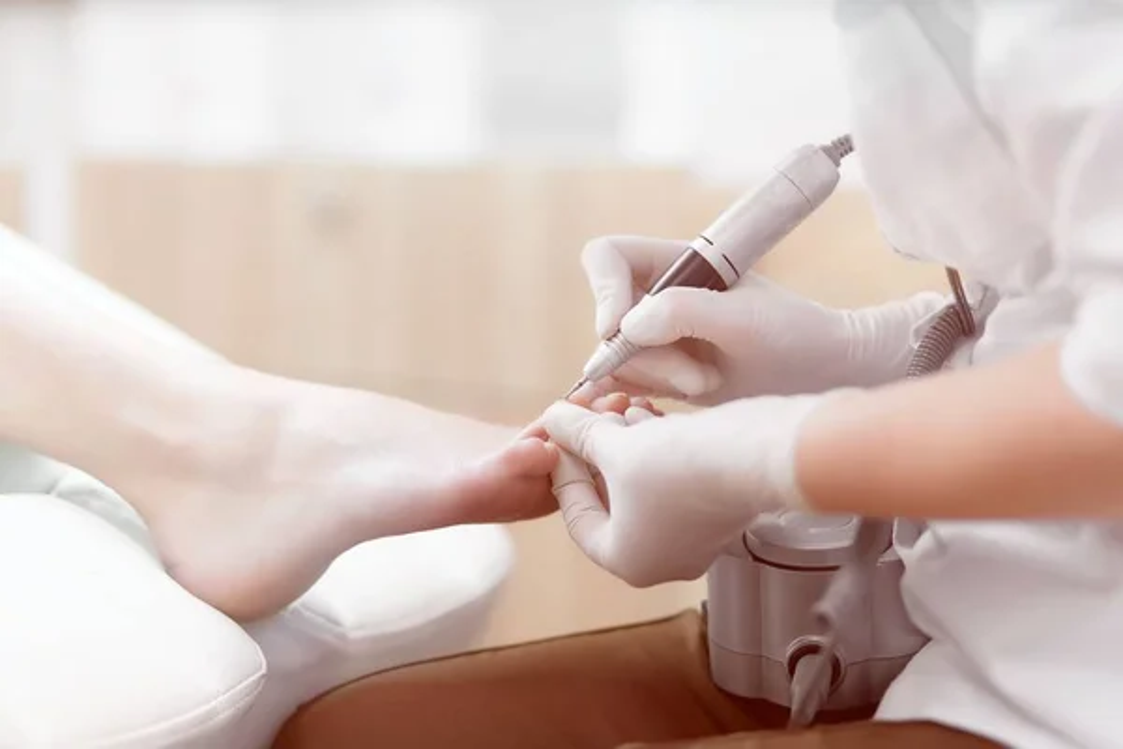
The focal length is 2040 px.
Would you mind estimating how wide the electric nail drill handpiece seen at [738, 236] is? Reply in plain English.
The electric nail drill handpiece seen at [738, 236] is approximately 2.9 centimetres in width.
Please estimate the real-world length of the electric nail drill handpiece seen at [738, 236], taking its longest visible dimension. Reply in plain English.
A ruler laid along the electric nail drill handpiece seen at [738, 236] would read about 19.6 centimetres.
